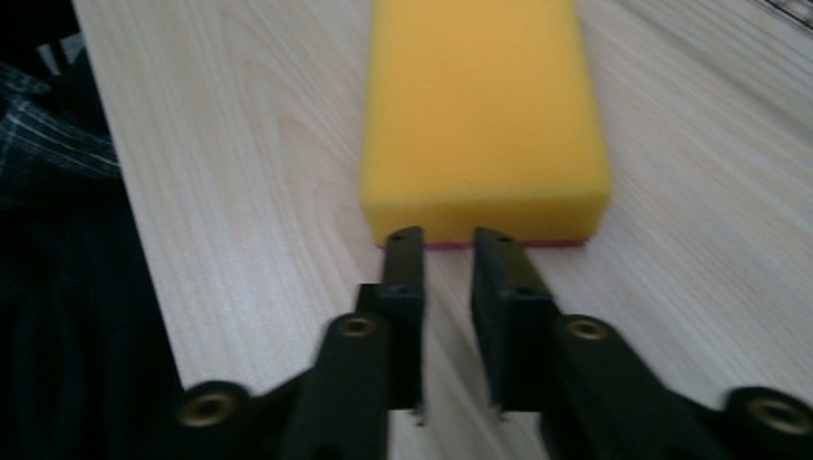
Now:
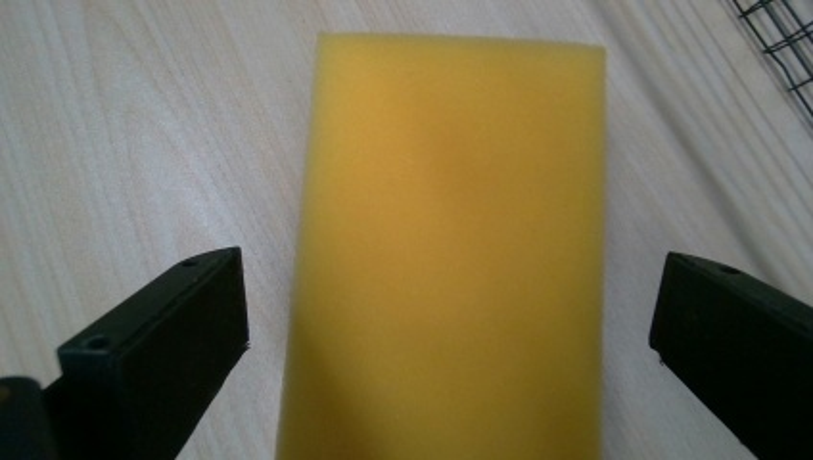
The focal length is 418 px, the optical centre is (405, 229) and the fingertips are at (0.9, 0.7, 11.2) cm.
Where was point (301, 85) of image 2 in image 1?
[362, 31]
